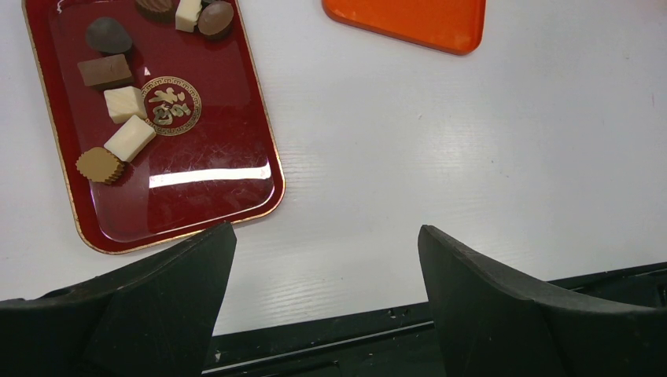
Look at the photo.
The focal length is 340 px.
Q: Looking at this photo, what's the depth of the point at x=309, y=261? Round it.
A: The range from the camera to the point at x=309, y=261 is 33 centimetres.
Q: Please estimate how far the point at x=643, y=295 lies from the dark red tray at pixel x=204, y=181. Round it.
A: The real-world distance between the point at x=643, y=295 and the dark red tray at pixel x=204, y=181 is approximately 52 centimetres.
Q: What depth would a depth sensor at the camera report for the dark red tray at pixel x=204, y=181? Round it.
A: From the viewpoint of this photo, the dark red tray at pixel x=204, y=181 is 31 centimetres away.
Q: How far is the point at x=201, y=272 from me, looking through this camera? Round it.
A: The camera sees the point at x=201, y=272 at a depth of 11 centimetres.
Q: Determine whether the point at x=57, y=145 or the point at x=643, y=295 is closer to the camera.
A: In the depth comparison of the point at x=57, y=145 and the point at x=643, y=295, the closer one is the point at x=57, y=145.
Q: Work out which of the point at x=543, y=158 and the point at x=369, y=208 is closer to the camera.
A: Between the point at x=543, y=158 and the point at x=369, y=208, the one that comes first in depth is the point at x=369, y=208.
Q: Guess how far the point at x=151, y=63 is from the lens. Round it.
A: Seen from the camera, the point at x=151, y=63 lies at a depth of 31 centimetres.
Q: If you measured straight from the point at x=57, y=145 to the point at x=309, y=261 with a ruler, what would you get? Round it.
A: Taking depth into account, the point at x=57, y=145 and the point at x=309, y=261 are 23 centimetres apart.
